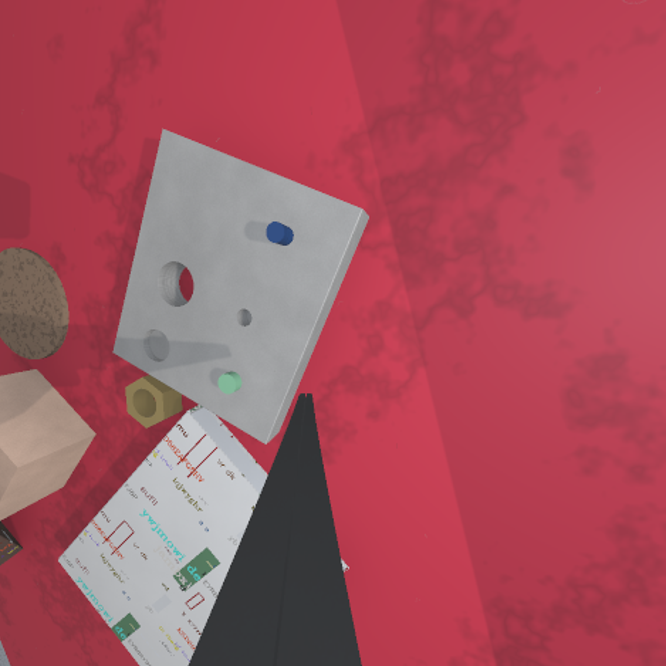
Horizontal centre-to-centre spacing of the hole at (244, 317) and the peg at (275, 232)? approximately 2.0 inches
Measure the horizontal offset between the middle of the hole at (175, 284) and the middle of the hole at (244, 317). approximately 2.0 inches
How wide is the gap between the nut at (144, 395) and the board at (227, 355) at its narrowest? approximately 0.2 inches
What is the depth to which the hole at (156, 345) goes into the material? approximately 0.2 inches
